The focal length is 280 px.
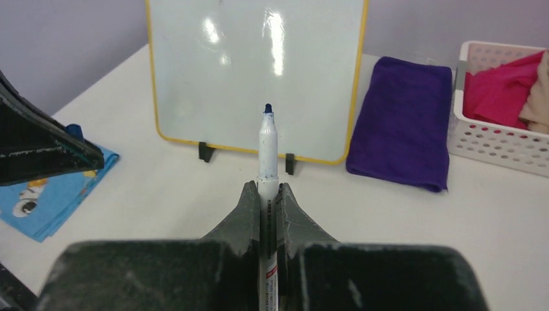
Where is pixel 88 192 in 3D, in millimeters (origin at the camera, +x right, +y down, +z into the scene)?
(-326, 63, 490)

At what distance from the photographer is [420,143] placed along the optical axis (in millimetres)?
451

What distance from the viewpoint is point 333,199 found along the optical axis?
424 millimetres

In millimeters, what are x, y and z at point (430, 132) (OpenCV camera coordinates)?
(261, -40, 462)

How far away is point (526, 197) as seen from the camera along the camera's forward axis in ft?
1.278

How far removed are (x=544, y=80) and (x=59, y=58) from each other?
945 millimetres

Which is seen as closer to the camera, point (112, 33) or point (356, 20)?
point (356, 20)

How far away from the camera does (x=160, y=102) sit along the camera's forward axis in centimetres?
49.7

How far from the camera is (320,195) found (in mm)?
431

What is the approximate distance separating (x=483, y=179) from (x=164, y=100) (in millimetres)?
529

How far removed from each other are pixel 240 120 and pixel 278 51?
12.3cm

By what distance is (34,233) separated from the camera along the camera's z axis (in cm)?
44.6

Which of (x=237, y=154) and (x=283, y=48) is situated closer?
(x=283, y=48)

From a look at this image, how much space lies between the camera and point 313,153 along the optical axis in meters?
0.432

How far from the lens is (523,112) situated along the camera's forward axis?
1.308ft

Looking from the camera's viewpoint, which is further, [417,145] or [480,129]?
[417,145]

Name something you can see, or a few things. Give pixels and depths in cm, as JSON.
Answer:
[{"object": "white marker", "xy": [267, 152], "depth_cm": 11.8}]

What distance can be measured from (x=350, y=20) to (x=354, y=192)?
0.242 metres
